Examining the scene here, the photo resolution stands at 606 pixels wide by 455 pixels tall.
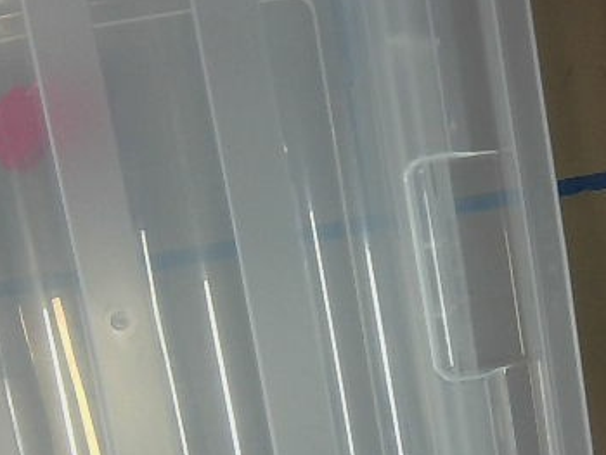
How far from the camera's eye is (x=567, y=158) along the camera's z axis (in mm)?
468

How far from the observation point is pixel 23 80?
47.0 centimetres

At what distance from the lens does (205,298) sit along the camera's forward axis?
1.533 feet

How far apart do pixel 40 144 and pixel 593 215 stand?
12.57 inches

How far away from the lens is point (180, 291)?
18.44 inches

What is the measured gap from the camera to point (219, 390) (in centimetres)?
47.1

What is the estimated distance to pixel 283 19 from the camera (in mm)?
453

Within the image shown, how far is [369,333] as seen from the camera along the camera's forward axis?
0.463 m

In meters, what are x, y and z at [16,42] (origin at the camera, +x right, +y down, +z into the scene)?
(-0.156, -0.101, 0.471)

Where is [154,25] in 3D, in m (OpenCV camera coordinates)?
(-0.080, -0.111, 0.462)

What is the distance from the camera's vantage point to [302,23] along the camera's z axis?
1.490 ft

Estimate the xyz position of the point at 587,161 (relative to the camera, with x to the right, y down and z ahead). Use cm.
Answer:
(16.9, -4.0, 46.6)

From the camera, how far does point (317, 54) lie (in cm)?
45.9
